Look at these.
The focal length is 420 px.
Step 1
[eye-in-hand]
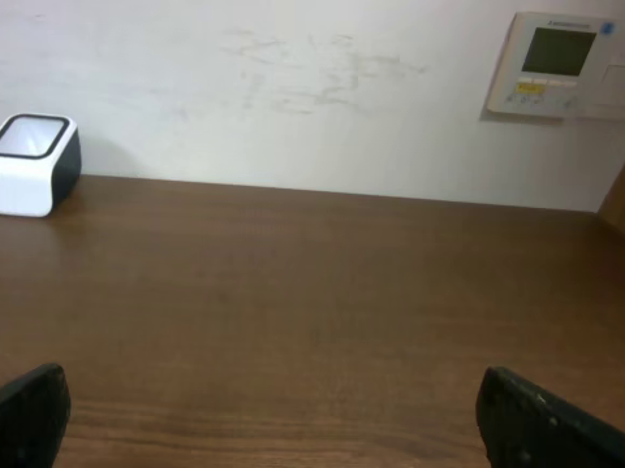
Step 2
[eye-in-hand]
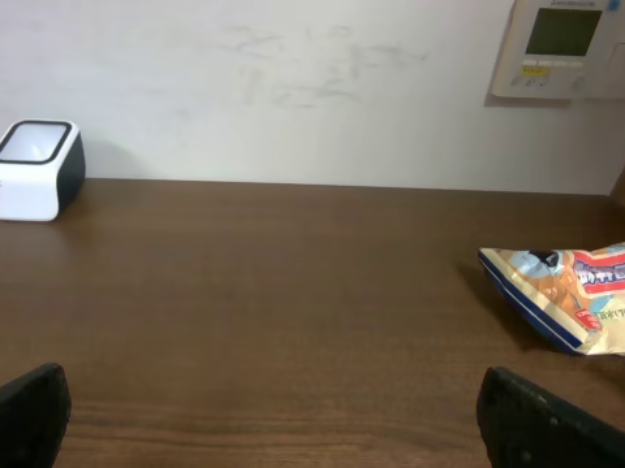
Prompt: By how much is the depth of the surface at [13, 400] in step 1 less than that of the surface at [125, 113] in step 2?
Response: 48.8 centimetres

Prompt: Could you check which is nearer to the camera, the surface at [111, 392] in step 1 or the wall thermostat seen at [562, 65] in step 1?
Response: The surface at [111, 392] in step 1

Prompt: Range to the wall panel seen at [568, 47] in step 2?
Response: 60.1 centimetres

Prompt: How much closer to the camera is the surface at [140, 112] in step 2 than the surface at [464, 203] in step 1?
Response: 13.8 centimetres

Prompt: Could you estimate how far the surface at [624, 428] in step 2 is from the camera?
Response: 31.1 centimetres

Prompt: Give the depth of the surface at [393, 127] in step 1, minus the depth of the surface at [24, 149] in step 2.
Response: 15.7 centimetres

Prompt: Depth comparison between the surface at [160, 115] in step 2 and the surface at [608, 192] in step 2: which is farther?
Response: The surface at [608, 192] in step 2

